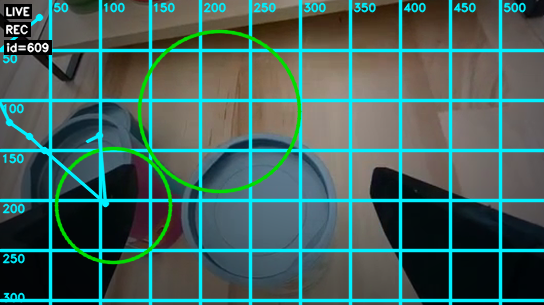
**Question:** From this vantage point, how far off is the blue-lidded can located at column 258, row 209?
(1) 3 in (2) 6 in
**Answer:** (2) 6 in

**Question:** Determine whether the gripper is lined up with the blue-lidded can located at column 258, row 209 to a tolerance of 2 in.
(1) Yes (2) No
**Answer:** (1) Yes

